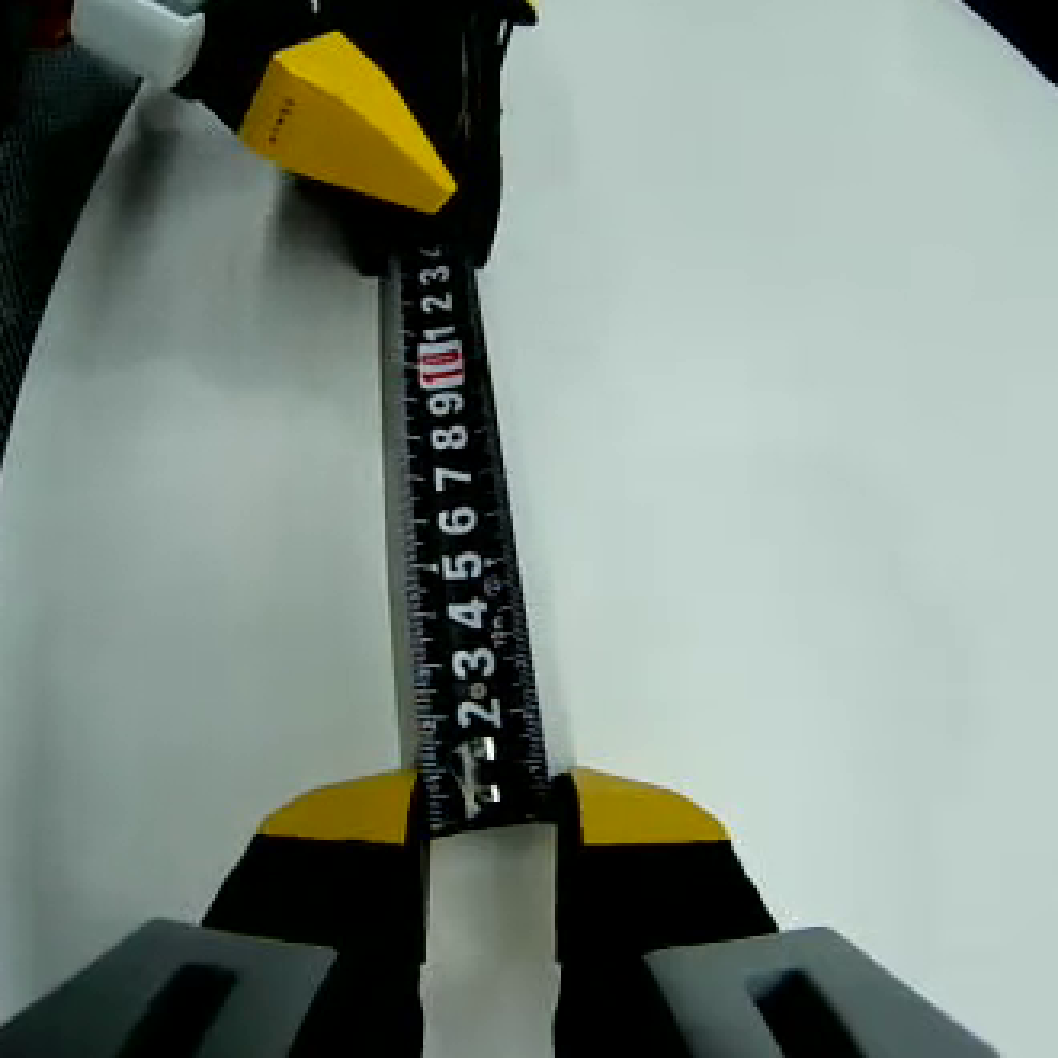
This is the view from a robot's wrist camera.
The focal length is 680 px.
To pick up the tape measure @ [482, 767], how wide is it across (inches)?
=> 0.8 in
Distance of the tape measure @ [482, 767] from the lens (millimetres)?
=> 107 mm
